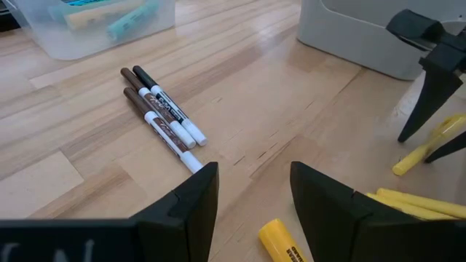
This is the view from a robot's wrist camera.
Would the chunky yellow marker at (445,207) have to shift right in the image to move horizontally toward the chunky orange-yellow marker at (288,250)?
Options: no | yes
no
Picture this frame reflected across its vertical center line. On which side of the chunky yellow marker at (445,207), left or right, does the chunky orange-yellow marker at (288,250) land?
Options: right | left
right
